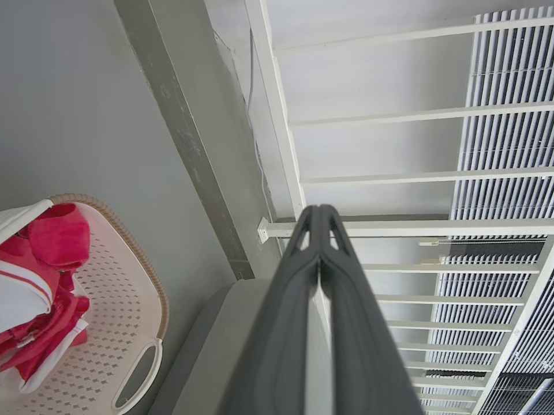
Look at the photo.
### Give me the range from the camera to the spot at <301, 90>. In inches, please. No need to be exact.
37 in

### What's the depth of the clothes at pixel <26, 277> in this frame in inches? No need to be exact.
13 in

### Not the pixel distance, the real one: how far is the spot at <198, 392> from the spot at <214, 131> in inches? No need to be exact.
23 in

